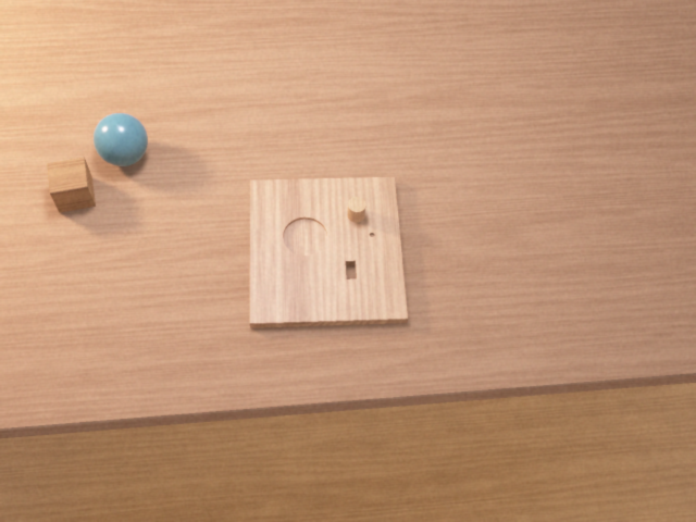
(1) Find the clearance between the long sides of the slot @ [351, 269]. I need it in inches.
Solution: Around 0.5 inches
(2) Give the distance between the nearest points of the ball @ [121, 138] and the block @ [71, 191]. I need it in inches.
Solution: Around 0.7 inches
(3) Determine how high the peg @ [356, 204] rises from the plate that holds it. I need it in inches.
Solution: Around 1.0 inches
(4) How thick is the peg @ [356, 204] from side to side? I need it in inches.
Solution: Around 0.9 inches
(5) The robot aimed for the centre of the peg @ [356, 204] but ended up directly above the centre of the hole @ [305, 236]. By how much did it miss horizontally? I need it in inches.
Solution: Around 2.7 inches
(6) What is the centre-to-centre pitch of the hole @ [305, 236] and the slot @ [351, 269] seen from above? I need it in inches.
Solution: Around 2.8 inches
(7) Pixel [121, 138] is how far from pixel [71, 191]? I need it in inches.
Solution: Around 3.5 inches
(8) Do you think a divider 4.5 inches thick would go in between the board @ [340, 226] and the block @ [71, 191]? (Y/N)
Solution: Y
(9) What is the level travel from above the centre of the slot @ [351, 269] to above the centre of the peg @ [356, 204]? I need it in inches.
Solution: Around 3.0 inches
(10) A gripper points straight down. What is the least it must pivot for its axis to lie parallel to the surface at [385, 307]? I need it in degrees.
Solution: Around 90 deg
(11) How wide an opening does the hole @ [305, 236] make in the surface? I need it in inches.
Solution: Around 2.1 inches
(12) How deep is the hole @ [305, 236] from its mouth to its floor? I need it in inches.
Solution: Around 0.2 inches
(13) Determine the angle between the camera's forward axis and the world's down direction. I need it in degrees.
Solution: Around 29 deg
